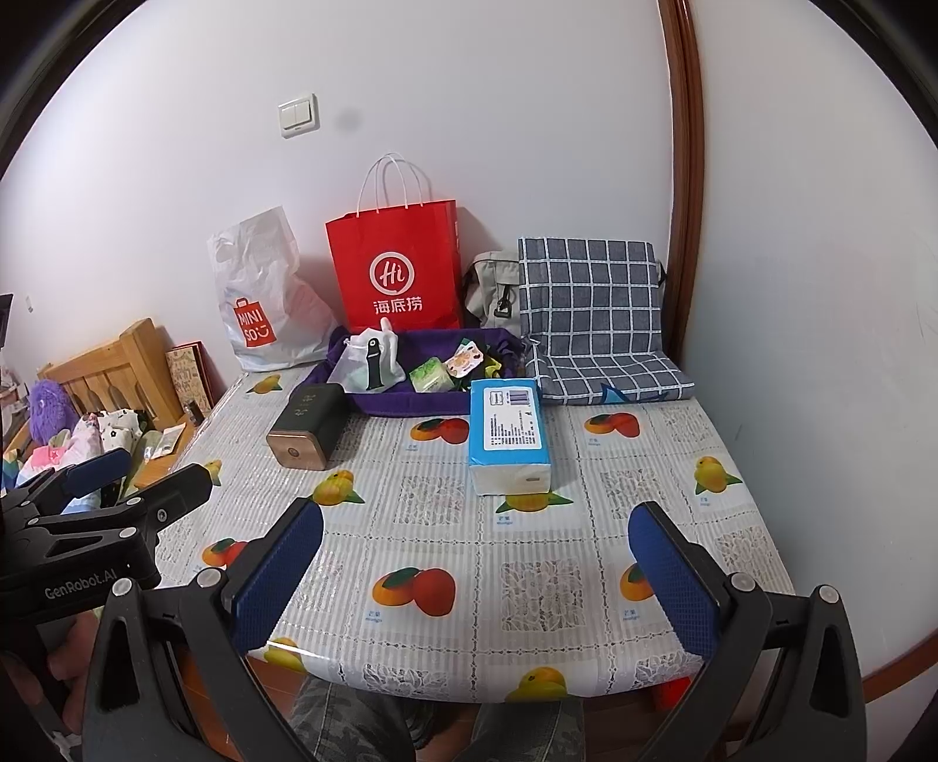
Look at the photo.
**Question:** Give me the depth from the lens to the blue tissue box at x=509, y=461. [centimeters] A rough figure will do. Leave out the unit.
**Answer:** 38

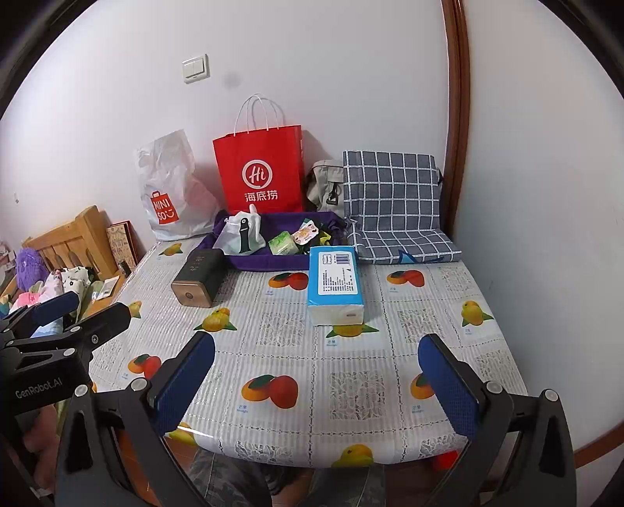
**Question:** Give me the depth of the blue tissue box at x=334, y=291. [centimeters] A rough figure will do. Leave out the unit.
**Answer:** 39

